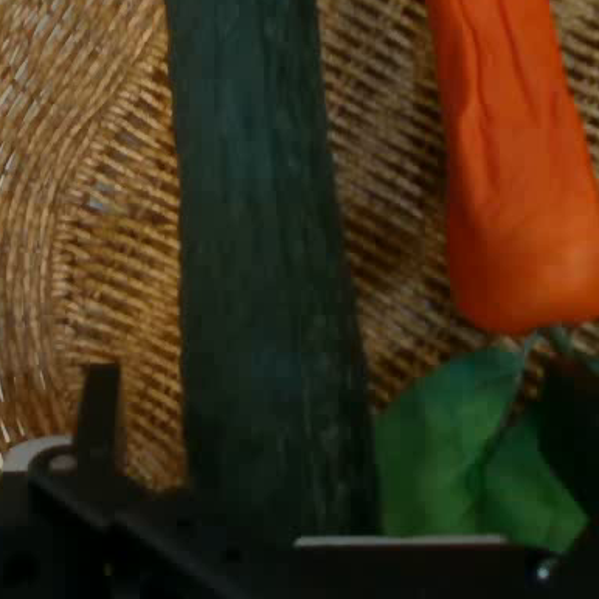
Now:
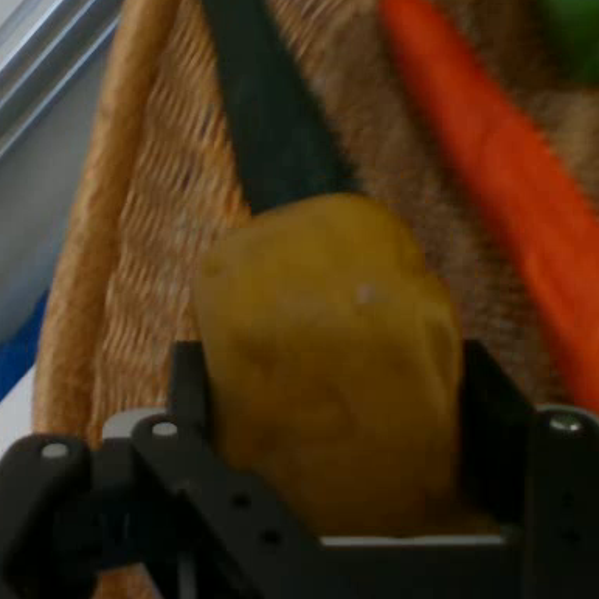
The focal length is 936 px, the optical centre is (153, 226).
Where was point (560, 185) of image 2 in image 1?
[542, 35]
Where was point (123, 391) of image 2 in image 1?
out of view
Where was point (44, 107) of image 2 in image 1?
out of view
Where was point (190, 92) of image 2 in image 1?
out of view
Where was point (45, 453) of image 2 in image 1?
on the gripper
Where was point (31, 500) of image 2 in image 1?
on the gripper
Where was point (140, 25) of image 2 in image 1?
out of view
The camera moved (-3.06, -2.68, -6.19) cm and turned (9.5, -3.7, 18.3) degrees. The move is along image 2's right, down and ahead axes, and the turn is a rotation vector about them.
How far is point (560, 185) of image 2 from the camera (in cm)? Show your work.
In image 1: (542, 35)
Lens distortion: small
Corrected for the turn = (542, 35) rotated by (-9.5, 3.7, -18.3) degrees = (545, 67)
Shift in y = 67 - 185 = -118 px
Pixels from centre = 67 - 226 = -159 px
Depth = (focal length · move down - pixels from centre · move ahead) / shift = (936 · (-2.68) - (-159) · (-6.19)) / (-118) = (-2508.48 - 984.21) / (-118) = -3492.69 / (-118) = 29.6 cm
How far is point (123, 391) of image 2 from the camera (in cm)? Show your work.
In image 1: out of view, so can't triangulate
Estimated depth ≈ 33.0 cm
